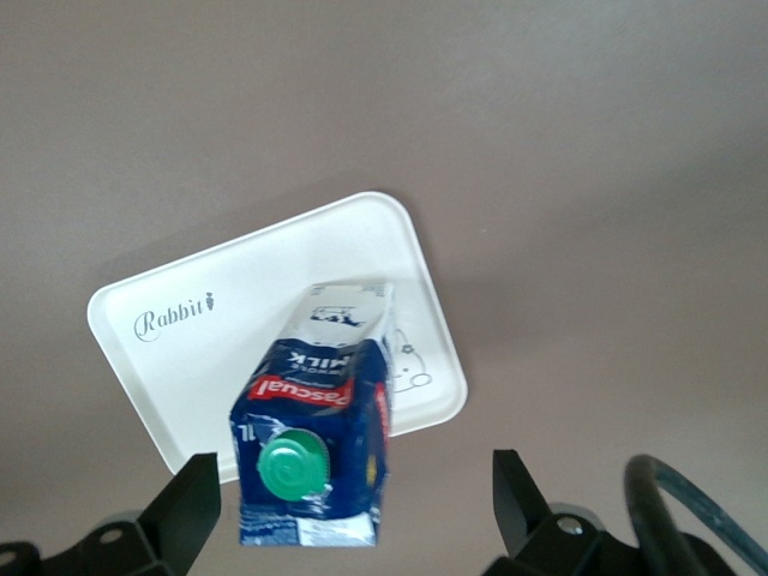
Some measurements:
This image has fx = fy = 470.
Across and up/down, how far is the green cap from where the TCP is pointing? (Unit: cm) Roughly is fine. Roughly 3 cm to the left and 3 cm down.
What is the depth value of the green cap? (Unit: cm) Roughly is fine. It's roughly 21 cm from the lens.
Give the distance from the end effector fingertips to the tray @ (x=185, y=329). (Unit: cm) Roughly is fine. Approximately 31 cm.
